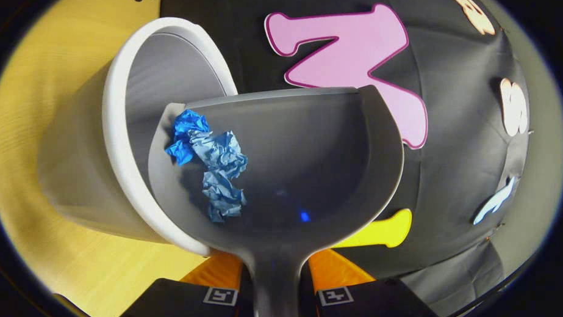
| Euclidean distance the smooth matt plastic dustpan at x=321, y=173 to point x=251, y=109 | 8.9cm. |
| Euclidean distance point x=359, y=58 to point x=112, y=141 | 41.4cm. |
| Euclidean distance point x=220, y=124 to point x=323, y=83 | 26.4cm. |
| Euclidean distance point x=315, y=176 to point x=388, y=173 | 5.7cm. |
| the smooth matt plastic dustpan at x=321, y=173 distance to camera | 15.4cm. |
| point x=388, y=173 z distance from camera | 12.4cm. |
